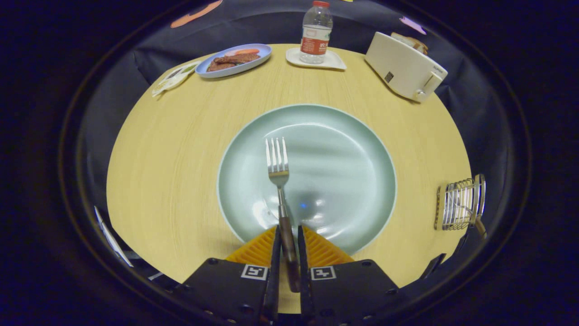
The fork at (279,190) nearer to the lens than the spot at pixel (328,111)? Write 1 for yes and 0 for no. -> 1
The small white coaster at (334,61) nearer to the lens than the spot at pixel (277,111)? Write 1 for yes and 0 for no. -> 0
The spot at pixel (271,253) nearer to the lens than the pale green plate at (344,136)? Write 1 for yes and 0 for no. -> 1
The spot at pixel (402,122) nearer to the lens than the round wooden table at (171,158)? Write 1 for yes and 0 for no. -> 0
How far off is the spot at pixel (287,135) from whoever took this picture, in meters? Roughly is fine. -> Estimated at 0.19m.
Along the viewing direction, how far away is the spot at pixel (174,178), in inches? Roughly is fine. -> About 6in.
